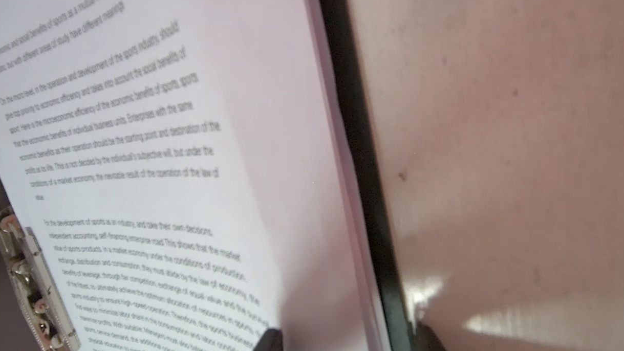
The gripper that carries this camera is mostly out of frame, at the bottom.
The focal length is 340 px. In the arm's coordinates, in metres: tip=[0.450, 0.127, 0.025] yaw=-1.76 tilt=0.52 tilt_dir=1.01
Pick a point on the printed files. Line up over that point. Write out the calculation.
Printed files: pixel (136, 111)
Going straight down, the gripper lands at: (351, 326)
Error right in the image ≈ -0.072 m
Error up in the image ≈ 0.056 m
Image right, in the arm's axes = (cos(yaw), sin(yaw)) = (cos(-1.76), sin(-1.76)) = (-0.188, -0.982)
Image up, in the arm's axes = (-sin(yaw), cos(yaw)) = (0.982, -0.188)
Move = error right × image right + error up × image up = -0.072 × (-0.188, -0.982) + 0.056 × (0.982, -0.188) = (0.069, 0.060) m
Target = tip + move = (0.450, 0.127) + (0.069, 0.060) = (0.519, 0.187) m
Distance to move = √(0.069² + 0.060²) = 0.091 m
Lined up before the move (within 0.02 m)? 0.091 ≥ 0.02, so no
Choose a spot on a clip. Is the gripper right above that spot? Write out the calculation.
Clip: pixel (35, 286)
Going straight down, the gripper lands at: (351, 326)
Error right in the image ≈ -0.201 m
Error up in the image ≈ -0.053 m (measured in the arm's xy plane; from this camera angle, the point appears above the landing spot)
Image right, in the arm's axes = (cos(yaw), sin(yaw)) = (cos(-1.76), sin(-1.76)) = (-0.188, -0.982)
Image up, in the arm's axes = (-sin(yaw), cos(yaw)) = (0.982, -0.188)
Move = error right × image right + error up × image up = -0.201 × (-0.188, -0.982) + (-0.053) × (0.982, -0.188) = (-0.014, 0.207) m
Target = tip + move = (0.450, 0.127) + (-0.014, 0.207) = (0.436, 0.334) m
Distance to move = √((-0.014)² + 0.207²) = 0.207 m
Lined up (within 0.02 m)? 0.207 ≥ 0.02, so no
